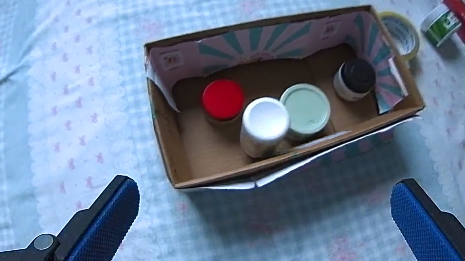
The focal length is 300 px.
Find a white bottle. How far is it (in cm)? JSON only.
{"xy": [264, 118], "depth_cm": 31.0}
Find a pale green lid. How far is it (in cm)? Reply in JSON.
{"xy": [308, 105], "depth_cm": 39.4}
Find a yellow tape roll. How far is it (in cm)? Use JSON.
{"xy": [400, 26], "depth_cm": 49.1}
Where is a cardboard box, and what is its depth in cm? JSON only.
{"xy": [270, 55], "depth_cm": 43.5}
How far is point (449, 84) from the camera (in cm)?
48.4
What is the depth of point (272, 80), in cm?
44.1
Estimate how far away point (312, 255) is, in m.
0.350
